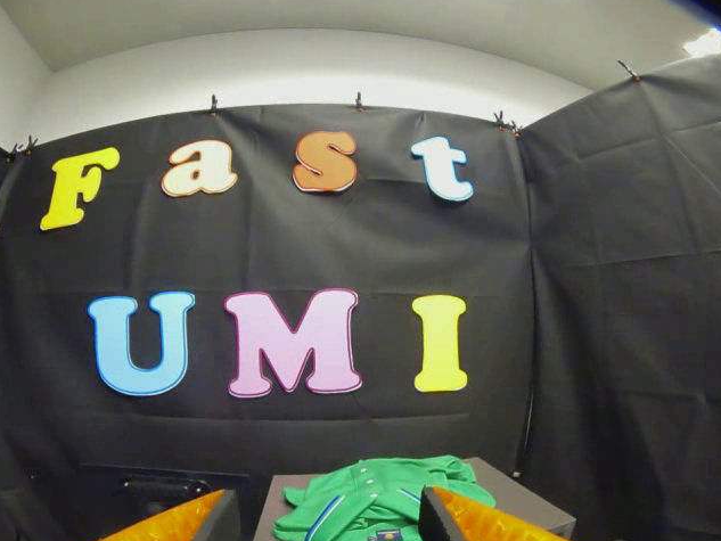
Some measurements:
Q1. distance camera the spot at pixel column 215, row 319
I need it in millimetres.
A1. 924 mm

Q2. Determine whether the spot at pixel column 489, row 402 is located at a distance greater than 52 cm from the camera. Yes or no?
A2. Yes

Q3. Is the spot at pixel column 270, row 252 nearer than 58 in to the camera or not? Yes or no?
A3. Yes

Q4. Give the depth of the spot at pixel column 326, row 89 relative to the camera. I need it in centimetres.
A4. 123.6 cm

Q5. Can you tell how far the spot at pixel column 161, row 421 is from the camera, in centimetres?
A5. 80.4 cm

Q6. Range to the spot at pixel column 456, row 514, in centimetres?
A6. 10.1 cm

